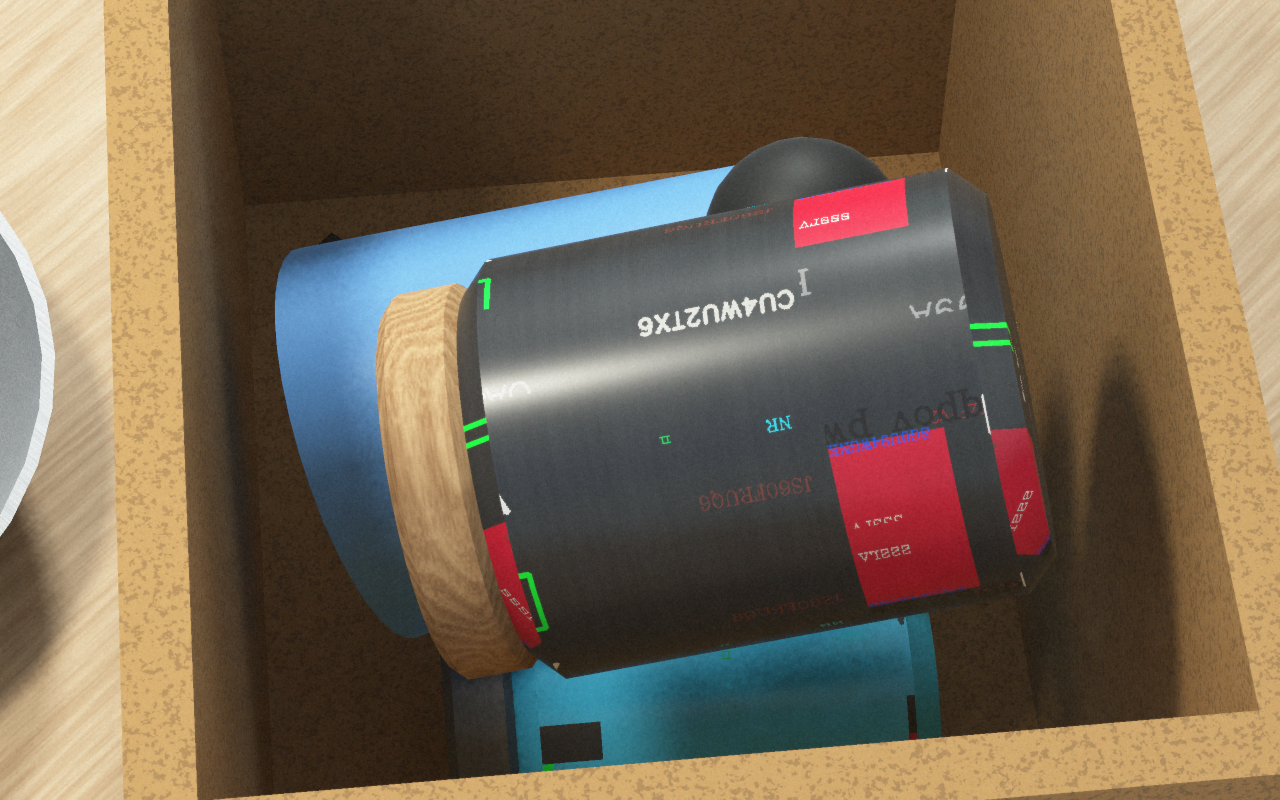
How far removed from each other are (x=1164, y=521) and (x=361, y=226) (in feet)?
1.005

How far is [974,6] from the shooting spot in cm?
87.5

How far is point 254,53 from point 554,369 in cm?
26.0

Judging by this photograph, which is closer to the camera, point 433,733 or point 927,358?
point 927,358

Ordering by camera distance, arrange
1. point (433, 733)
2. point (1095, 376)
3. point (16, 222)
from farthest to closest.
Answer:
point (16, 222), point (433, 733), point (1095, 376)

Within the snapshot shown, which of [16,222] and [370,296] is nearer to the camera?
[370,296]

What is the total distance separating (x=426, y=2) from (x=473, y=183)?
74mm

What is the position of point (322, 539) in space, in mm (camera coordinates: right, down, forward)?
(-75, 33, 894)

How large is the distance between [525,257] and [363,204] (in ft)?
0.876

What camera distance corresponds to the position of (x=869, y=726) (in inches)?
31.81

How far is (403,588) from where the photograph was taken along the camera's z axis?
0.779 metres

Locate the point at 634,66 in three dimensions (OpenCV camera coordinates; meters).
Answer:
(-0.001, -0.081, 0.914)

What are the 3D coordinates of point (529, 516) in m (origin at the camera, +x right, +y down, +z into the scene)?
(-0.019, 0.020, 0.657)

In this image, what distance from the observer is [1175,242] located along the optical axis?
0.676m

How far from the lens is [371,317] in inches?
30.37

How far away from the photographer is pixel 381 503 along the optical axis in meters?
0.767

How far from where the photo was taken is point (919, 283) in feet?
2.137

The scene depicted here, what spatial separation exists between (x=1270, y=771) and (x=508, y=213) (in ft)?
0.778

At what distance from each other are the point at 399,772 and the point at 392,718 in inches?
0.55

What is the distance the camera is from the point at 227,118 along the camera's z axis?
894mm

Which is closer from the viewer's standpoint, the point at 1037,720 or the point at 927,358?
the point at 927,358

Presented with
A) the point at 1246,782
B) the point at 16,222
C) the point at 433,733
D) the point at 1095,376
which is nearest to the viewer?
the point at 1246,782

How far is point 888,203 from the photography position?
26.27 inches
